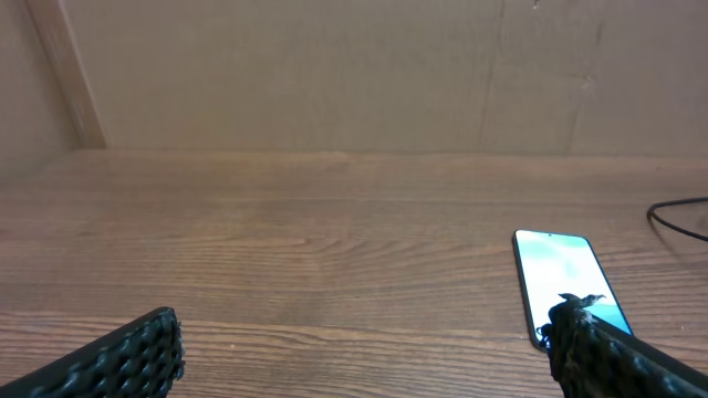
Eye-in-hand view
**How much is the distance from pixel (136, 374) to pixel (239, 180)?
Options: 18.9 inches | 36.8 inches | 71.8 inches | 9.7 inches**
18.9 inches

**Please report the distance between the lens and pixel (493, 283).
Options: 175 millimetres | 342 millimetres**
342 millimetres

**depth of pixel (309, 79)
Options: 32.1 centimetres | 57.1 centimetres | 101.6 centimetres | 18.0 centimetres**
57.1 centimetres

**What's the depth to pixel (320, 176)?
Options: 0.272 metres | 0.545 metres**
0.545 metres

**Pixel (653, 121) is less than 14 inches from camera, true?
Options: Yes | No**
No

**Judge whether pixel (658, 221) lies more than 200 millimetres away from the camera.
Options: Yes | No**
Yes

